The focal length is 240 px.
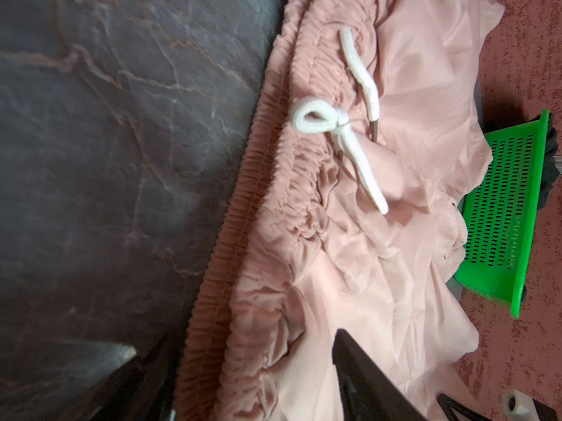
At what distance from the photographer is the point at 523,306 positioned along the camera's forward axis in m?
0.648

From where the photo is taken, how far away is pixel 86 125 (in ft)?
0.217

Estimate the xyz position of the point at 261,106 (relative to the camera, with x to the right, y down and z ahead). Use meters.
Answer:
(-0.010, -0.047, 0.113)

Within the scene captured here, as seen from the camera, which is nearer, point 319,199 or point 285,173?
point 285,173

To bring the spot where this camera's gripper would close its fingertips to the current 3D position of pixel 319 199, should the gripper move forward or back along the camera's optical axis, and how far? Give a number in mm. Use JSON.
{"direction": "forward", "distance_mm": 41}

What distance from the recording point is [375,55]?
0.163 metres

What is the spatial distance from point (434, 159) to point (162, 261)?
301 millimetres

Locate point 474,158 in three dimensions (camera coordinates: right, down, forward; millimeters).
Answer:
(321, -83, 437)

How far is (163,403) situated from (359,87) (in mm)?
175

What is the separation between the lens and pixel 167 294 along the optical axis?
0.090 metres

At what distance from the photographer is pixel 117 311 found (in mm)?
77

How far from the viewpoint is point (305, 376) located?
0.128m

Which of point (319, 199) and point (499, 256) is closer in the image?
point (319, 199)

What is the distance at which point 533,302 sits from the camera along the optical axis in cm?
64.2

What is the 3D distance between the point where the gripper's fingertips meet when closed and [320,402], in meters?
0.082

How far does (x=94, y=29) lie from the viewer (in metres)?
0.065

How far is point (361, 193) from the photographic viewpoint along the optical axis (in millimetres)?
151

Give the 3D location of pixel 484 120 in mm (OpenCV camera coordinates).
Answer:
(509, -214, 658)

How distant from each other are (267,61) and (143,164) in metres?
0.077

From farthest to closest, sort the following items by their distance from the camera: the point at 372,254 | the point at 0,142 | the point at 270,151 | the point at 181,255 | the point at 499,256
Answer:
the point at 499,256, the point at 372,254, the point at 270,151, the point at 181,255, the point at 0,142

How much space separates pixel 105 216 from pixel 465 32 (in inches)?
11.48

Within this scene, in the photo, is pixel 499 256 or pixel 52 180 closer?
pixel 52 180

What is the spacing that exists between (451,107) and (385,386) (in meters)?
0.249

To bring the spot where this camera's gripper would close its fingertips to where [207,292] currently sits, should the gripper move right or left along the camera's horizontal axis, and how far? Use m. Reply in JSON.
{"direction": "left", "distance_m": 0.021}

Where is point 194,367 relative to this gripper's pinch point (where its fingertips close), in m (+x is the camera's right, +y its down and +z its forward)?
(-0.024, 0.008, -0.002)

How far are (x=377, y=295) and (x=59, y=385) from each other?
186 mm

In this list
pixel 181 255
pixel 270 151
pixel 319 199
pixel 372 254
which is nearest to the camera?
pixel 181 255
